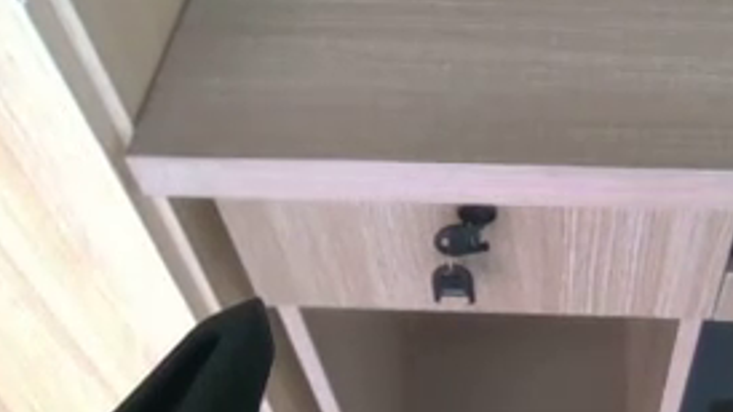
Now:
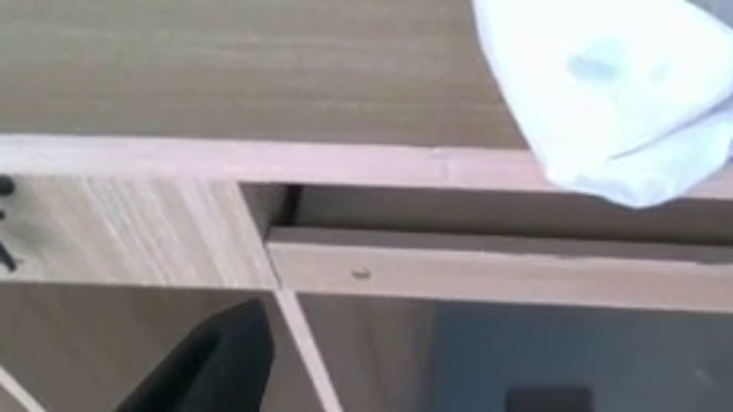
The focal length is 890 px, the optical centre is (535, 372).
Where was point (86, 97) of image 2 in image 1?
[614, 126]
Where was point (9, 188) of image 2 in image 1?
[489, 219]
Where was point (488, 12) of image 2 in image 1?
out of view
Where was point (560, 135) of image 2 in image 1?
out of view
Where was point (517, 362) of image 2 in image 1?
[717, 376]
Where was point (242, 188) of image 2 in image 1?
out of view
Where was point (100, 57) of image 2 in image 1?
[607, 83]
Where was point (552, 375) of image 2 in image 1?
out of view
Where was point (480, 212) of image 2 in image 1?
out of view
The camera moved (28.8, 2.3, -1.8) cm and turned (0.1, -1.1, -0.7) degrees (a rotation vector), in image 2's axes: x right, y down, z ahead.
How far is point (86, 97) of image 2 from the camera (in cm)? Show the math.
Match in image 1: (614, 126)
Lens distortion: small
With the camera's turn undone = (614, 126) rotated by (-0.1, 1.1, 0.7) degrees = (634, 128)
Parallax in x = 634 - 86 = 548 px
Pixels from centre = 634 - 535 = 99 px
Depth = (focal length × move right - pixels from centre × move ahead) / parallax = (890 × 28.8 - 99 × (-1.8)) / 548 = (25632 - (-178.2)) / 548 = 25810.2 / 548 = 47.1 cm
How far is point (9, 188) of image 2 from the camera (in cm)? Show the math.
Match in image 1: (489, 219)
Lens distortion: too large to triangulate
Estimated depth ≈ 50.4 cm
